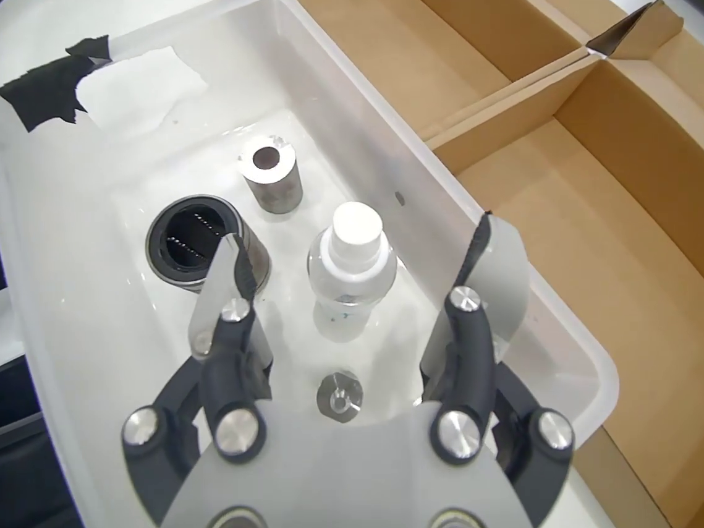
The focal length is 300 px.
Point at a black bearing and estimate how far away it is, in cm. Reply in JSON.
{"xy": [187, 246], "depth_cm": 17.9}
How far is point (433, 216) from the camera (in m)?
0.16
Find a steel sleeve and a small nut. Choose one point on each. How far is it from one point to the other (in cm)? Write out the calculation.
Steel sleeve: at (272, 178), depth ≈ 19.1 cm
Small nut: at (340, 396), depth ≈ 19.2 cm
Offset in the image plane ≈ 14.9 cm
Depth offset = 19.2 - 19.1 = 0.1 cm
Distance = √(offset in the image plane² + depth offset²) = √(14.9² + 0.1²) = 14.9 cm
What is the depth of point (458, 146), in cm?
20.2
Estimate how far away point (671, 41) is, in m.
0.31
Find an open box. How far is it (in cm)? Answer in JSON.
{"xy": [593, 261], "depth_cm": 23.2}
